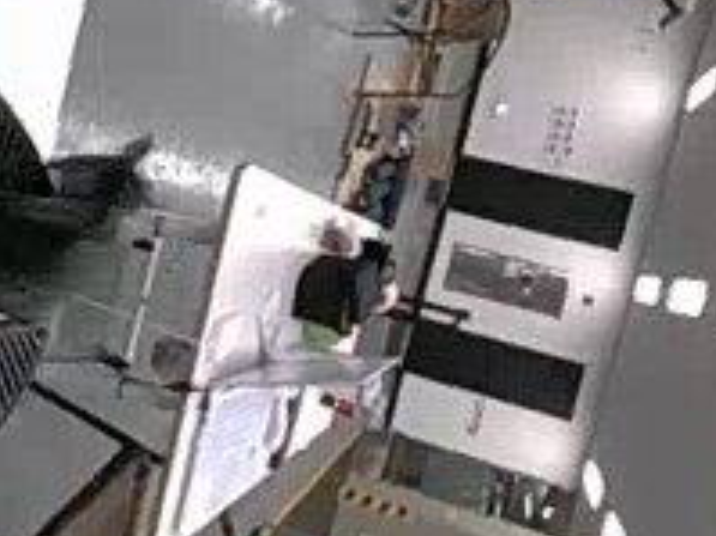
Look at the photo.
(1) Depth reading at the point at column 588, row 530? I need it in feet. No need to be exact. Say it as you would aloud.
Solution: twenty-seven feet
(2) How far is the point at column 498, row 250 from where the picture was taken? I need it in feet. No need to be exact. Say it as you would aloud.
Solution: thirty-one feet
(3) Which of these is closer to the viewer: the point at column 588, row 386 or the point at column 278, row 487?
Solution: the point at column 278, row 487
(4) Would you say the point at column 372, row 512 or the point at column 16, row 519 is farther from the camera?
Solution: the point at column 372, row 512
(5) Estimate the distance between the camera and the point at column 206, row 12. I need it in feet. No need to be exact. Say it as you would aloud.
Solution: nine feet
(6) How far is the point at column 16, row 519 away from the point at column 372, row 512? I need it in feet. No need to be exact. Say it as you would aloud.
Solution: nineteen feet
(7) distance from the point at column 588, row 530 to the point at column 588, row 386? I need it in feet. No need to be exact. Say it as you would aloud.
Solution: five feet
